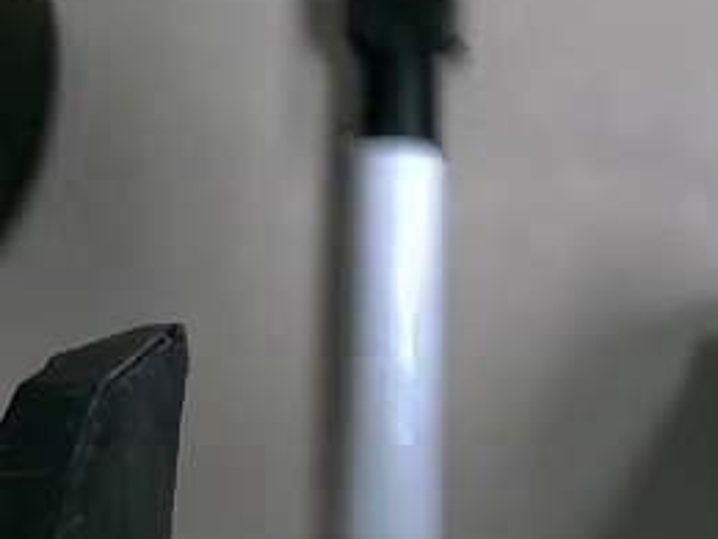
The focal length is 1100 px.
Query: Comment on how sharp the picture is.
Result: Blurry and low resolution
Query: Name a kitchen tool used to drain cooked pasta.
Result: A colander
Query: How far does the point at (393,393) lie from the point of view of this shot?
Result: 111 mm
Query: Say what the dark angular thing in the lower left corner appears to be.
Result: A gripper finger
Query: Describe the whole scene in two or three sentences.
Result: A shiny white or silver cylinder with a black end runs vertically against a plain greyish-beige surface. A dark, angular gripper finger reaches in from the lower left, and there are other dark shapes at the upper left and lower right edges. Soft shadows fall across the surface.
